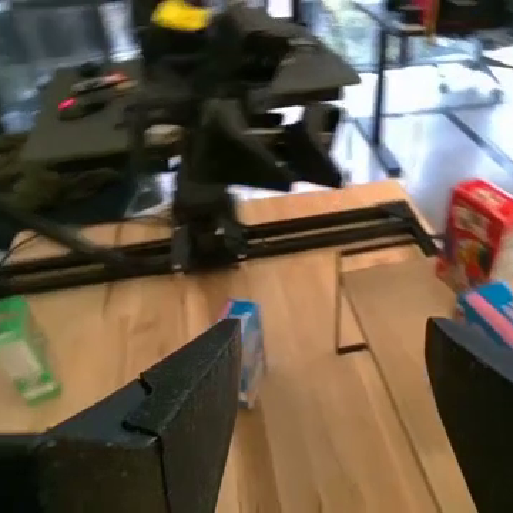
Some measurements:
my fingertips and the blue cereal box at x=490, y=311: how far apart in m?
It's 0.261 metres.
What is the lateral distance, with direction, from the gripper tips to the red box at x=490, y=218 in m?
Probably 0.173 metres to the right.
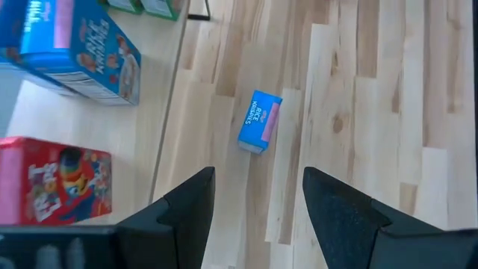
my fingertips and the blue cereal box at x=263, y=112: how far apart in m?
It's 0.224 metres.
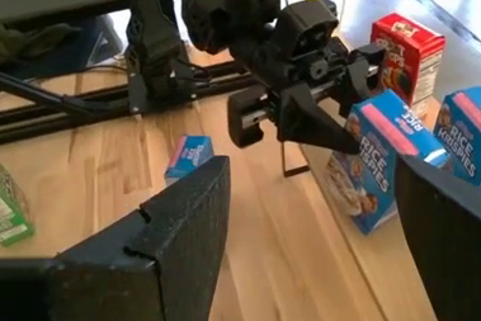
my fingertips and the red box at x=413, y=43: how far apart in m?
It's 0.374 metres.
